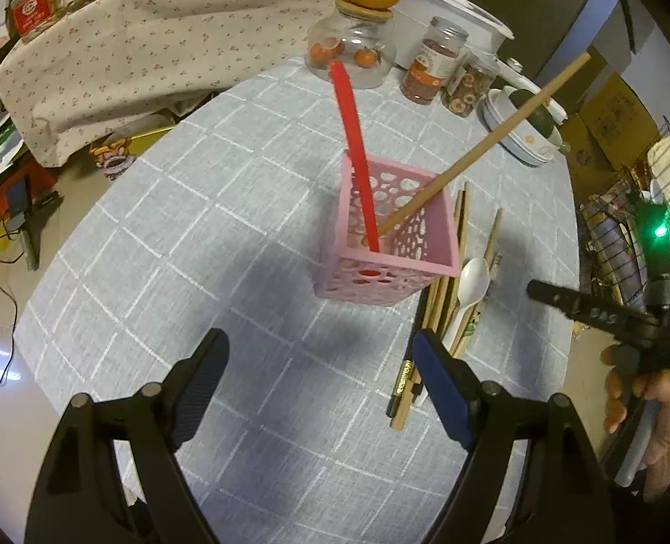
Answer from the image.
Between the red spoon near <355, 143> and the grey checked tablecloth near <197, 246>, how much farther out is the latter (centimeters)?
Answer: 6.7 centimeters
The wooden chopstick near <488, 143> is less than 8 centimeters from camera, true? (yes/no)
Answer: no
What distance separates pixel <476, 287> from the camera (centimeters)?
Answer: 26.6 centimeters
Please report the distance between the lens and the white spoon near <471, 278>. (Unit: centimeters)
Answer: 26.9 centimeters
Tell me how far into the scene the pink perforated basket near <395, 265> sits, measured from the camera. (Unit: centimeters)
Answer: 14.6 centimeters
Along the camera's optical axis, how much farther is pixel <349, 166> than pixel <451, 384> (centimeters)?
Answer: 8.1 centimeters
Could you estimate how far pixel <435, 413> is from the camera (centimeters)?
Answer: 21.8 centimeters
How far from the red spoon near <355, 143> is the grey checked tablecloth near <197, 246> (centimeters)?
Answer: 15.9 centimeters
